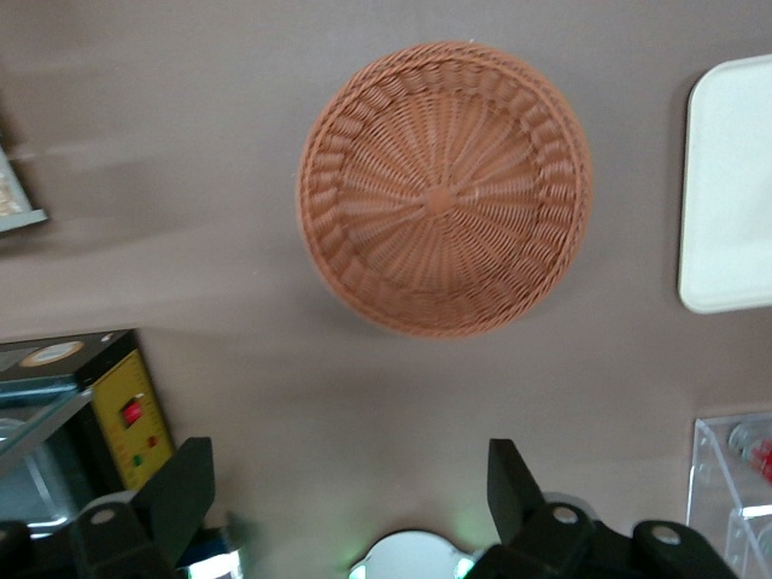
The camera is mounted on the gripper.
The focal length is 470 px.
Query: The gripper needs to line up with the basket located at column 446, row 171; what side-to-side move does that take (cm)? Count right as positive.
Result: 7.6
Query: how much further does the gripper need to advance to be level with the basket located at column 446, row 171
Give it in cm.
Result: 36.2
